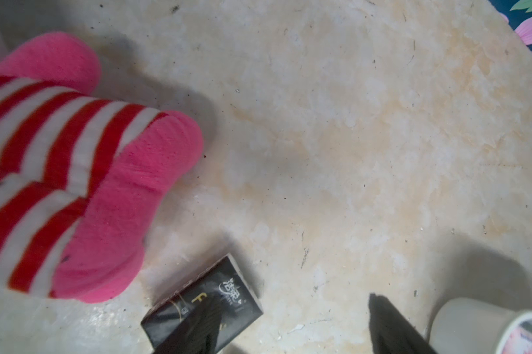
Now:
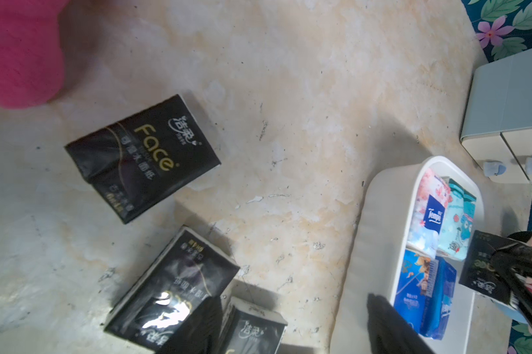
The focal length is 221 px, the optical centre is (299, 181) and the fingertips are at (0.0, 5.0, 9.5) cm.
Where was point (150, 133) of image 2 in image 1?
[203, 300]
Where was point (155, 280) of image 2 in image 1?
out of view
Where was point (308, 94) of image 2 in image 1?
[351, 211]
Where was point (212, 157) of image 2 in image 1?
[255, 310]
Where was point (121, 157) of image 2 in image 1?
[180, 325]
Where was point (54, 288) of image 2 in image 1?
out of view
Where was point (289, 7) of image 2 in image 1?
[330, 133]
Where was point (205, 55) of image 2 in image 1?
[253, 201]
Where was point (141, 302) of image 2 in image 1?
out of view
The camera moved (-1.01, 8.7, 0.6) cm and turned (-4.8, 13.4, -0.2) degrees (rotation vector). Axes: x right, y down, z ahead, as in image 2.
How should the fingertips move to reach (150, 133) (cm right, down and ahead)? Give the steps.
In image 1: (203, 300)
Lens distortion: small
Without the rotation = (203, 300) rotated by (4.8, -13.4, 0.2) degrees = (139, 291)
Disparity in y = 291 − 133 = 158 px
Pixels from centre = 291 − 181 = 110 px
Depth = (focal length × move down − pixels from centre × move ahead) / disparity = (221 × 8.7 − 110 × 0.6) / 158 = (1922.7 − 66) / 158 = 1856.7 / 158 = 11.8 cm
Right of the camera = (x − centre x) × depth / focal length = (150 − 299) × 11.8 / 221 = -8.0 cm
Down from the camera = (y − centre y) × depth / focal length = (133 − 181) × 11.8 / 221 = -2.6 cm
Offset = (right, down, depth) − fingertips = (-8.0, -2.6, 11.8) − (0.0, 5.0, 9.5) = (-8.0, -7.6, 2.3) cm
If I closed now, would that point be between the fingertips? no
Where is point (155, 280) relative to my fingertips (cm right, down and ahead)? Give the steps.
In image 1: out of view, so can't triangulate
Depth ≈ 12.8 cm
Right of the camera ≈ -8.4 cm
Down from the camera ≈ 5.4 cm
Offset = (right, down, depth) − fingertips = (-8.4, 5.4, 12.8) − (0.0, 5.0, 9.5) = (-8.4, 0.4, 3.3) cm
If I closed now, would that point be between the fingertips? no
